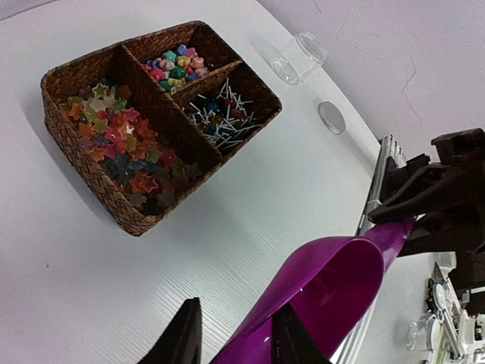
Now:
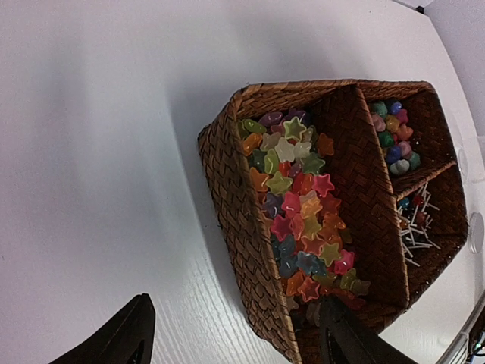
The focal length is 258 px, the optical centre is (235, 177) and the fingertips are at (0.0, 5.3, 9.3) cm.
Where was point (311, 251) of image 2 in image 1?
[138, 157]
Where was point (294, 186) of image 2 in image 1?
[113, 123]
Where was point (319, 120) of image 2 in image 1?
[117, 79]
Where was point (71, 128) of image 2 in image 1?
out of view
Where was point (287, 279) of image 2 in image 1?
[128, 182]
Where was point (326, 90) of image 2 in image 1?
[108, 57]
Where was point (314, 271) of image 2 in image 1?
[144, 168]
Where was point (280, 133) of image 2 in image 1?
[92, 97]
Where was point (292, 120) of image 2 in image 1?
[97, 85]
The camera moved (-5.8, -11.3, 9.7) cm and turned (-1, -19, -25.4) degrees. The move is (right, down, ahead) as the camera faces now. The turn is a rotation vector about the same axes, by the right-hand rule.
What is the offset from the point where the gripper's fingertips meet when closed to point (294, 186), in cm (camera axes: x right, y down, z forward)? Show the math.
Same point in image 1: (113, 123)
Lens distortion: too large to triangulate
Depth ≈ 20.8 cm
Right of the camera = (x - centre x) · depth / focal length = (294 - 235) · 20.8 / 258 = 4.8 cm
Down from the camera = (y - centre y) · depth / focal length = (186 - 177) · 20.8 / 258 = 0.7 cm
Offset = (right, down, depth) - fingertips = (4.8, 0.7, 20.8) - (0.0, 5.3, 9.3) = (4.8, -4.6, 11.5) cm
Between the fingers? no
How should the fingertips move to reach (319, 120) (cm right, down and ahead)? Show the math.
Same point in image 1: (117, 79)
Lens distortion: too large to triangulate
Depth ≈ 21.9 cm
Right of the camera ≈ 7.5 cm
Down from the camera ≈ -5.1 cm
Offset = (right, down, depth) - fingertips = (7.5, -5.1, 21.9) - (0.0, 5.3, 9.3) = (7.5, -10.4, 12.6) cm
Between the fingers? no
